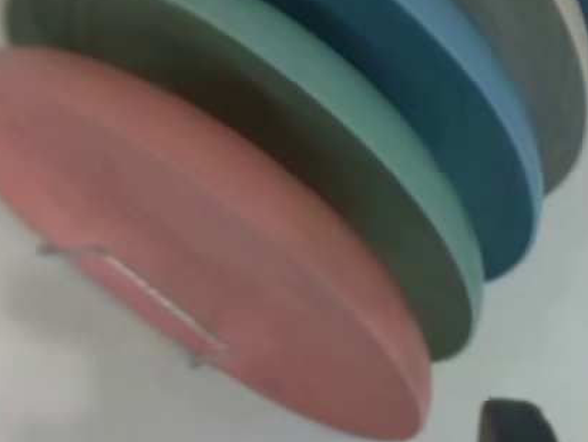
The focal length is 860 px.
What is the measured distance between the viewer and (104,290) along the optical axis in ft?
1.33

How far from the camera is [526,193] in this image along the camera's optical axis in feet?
0.89

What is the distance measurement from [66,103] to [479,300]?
0.456ft

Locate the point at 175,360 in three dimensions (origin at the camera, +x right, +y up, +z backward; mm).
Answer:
(-56, -67, -413)

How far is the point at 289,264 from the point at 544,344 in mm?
284

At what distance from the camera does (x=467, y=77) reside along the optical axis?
25.1cm

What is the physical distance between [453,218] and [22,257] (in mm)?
221

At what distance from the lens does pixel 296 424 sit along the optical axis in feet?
1.40

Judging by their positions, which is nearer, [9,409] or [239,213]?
[239,213]

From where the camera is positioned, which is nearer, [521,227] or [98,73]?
[98,73]

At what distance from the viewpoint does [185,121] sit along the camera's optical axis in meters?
0.23

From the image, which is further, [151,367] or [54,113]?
[151,367]

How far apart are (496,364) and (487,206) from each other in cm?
21.0

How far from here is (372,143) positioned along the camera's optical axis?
0.775ft

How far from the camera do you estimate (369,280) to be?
0.804 feet

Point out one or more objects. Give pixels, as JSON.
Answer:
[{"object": "pink plate", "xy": [182, 243]}]

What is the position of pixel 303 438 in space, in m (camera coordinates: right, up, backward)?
(0.005, -0.108, -0.428)

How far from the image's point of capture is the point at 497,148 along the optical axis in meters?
0.26
